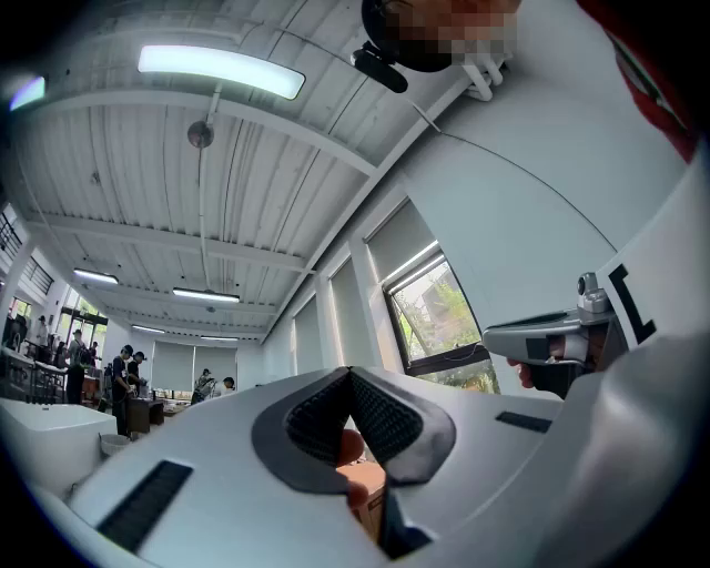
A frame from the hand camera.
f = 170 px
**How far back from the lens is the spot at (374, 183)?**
1.44m

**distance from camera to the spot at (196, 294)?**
2.03m

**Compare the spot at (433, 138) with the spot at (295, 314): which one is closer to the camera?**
the spot at (433, 138)

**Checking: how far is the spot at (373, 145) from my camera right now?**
1.26m

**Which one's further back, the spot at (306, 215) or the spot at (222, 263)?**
the spot at (222, 263)

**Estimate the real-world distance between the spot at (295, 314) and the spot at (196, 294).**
1.91m

